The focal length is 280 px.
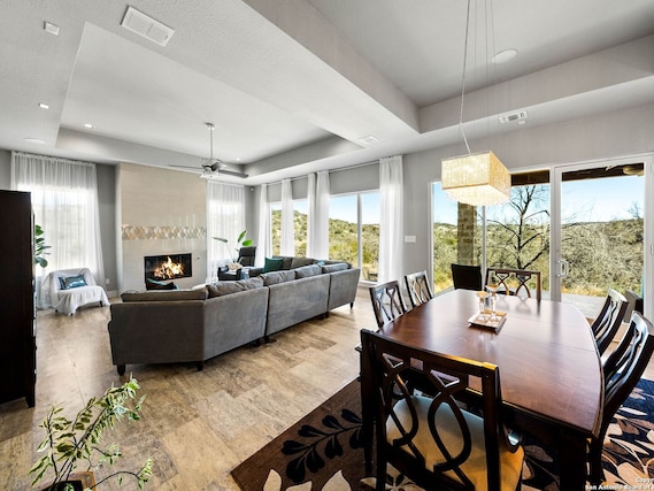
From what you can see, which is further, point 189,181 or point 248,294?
point 189,181

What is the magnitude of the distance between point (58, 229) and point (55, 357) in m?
3.30

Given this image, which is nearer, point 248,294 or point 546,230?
point 248,294

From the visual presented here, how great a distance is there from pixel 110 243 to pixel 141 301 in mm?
4455

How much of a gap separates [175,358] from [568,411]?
2.87 meters

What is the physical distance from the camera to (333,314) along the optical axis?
15.2 ft

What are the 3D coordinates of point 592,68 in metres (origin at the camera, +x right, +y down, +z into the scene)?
(2.63, -1.76, 2.92)

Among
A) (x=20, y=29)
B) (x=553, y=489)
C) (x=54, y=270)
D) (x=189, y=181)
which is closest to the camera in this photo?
(x=553, y=489)

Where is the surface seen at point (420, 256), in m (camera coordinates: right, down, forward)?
(1.63, 0.20, 5.08)

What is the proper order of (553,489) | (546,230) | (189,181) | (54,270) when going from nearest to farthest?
1. (553,489)
2. (546,230)
3. (54,270)
4. (189,181)

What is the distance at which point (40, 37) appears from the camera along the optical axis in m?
1.91

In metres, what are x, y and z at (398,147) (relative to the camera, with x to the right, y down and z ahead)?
(1.17, -1.63, 4.75)

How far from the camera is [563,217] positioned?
3848mm

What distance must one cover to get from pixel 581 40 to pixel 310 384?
4010 millimetres

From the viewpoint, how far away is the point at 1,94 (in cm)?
263

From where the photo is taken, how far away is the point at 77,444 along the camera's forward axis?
0.76 metres

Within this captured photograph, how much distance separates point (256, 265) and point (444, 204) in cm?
530

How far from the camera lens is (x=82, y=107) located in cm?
378

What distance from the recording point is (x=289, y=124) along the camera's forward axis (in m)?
4.63

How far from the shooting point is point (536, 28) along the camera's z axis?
2.52m

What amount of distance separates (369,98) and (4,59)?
10.2 feet

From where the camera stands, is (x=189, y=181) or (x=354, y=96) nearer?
(x=354, y=96)

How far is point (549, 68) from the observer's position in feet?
10.2
